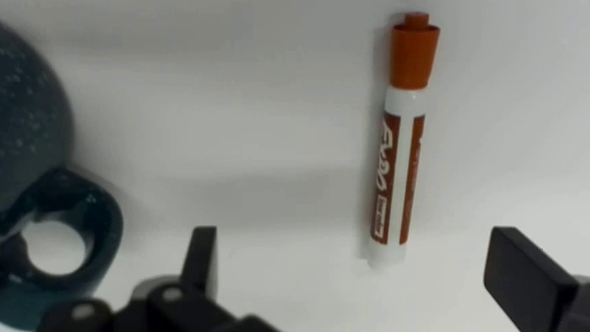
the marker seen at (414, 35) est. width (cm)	1.7
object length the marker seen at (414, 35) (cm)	11.6
